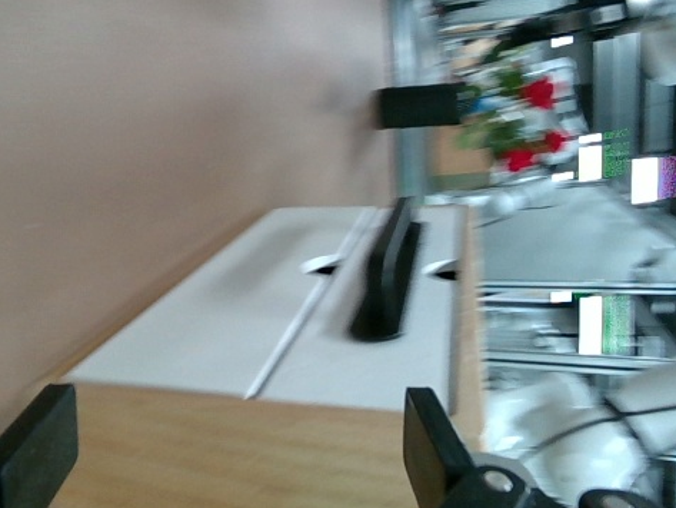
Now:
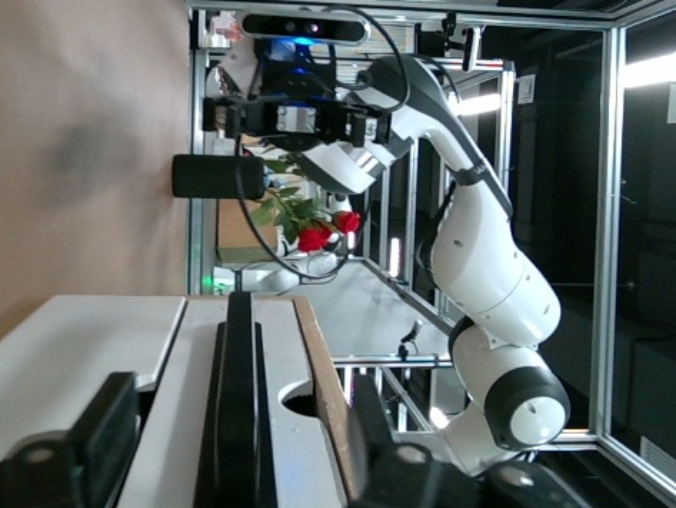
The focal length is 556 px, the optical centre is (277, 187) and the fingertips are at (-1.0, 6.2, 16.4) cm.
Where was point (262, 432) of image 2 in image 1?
[401, 283]
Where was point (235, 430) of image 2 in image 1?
[374, 277]
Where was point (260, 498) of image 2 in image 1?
[392, 316]
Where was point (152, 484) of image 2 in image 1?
[331, 308]
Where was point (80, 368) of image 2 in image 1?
[288, 252]
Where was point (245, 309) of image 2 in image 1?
[400, 206]
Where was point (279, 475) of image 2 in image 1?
[410, 309]
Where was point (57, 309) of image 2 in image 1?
[276, 217]
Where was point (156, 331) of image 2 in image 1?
[342, 228]
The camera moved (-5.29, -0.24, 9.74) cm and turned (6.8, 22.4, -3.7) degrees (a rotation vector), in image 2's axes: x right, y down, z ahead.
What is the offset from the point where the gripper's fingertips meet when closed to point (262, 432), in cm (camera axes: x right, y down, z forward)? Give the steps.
Same point in image 1: (401, 283)
Lens distortion: small
With the camera's turn undone = (401, 283) rotated by (-6.8, -22.4, 3.7) degrees = (172, 353)
Shift in x = 172 - 262 = -90 px
Pixels from centre = 172 - 277 = -105 px
Depth = (focal length · move right - pixels from centre · move ahead) / shift = (556 · (-5.29) - (-105) · 9.74) / (-90) = (-2941.24 - (-1022.7)) / (-90) = -1918.54 / (-90) = 21.3 cm
Right of the camera = (x - centre x) · depth / focal length = (262 - 277) · 21.3 / 556 = -0.6 cm
Down from the camera = (y - centre y) · depth / focal length = (432 - 187) · 21.3 / 556 = 9.4 cm
Offset = (right, down, depth) - fingertips = (-0.6, 9.4, 21.3) - (-1.0, 6.2, 16.4) = (0.4, 3.2, 4.9) cm
Would the fingertips close on that exact spot? no
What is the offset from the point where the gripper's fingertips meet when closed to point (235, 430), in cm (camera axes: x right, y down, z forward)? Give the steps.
Same point in image 1: (374, 277)
Lens distortion: small
With the camera's turn undone = (374, 277) rotated by (-6.8, -22.4, 3.7) degrees = (145, 348)
Shift in x = 145 - 235 = -90 px
Pixels from centre = 145 - 277 = -132 px
Depth = (focal length · move right - pixels from centre · move ahead) / shift = (556 · (-5.29) - (-132) · 9.74) / (-90) = (-2941.24 - (-1285.68)) / (-90) = -1655.56 / (-90) = 18.4 cm
Right of the camera = (x - centre x) · depth / focal length = (235 - 277) · 18.4 / 556 = -1.4 cm
Down from the camera = (y - centre y) · depth / focal length = (430 - 187) · 18.4 / 556 = 8.0 cm
Offset = (right, down, depth) - fingertips = (-1.4, 8.0, 18.4) - (-1.0, 6.2, 16.4) = (-0.4, 1.8, 2.0) cm
Would the fingertips close on that exact spot? no
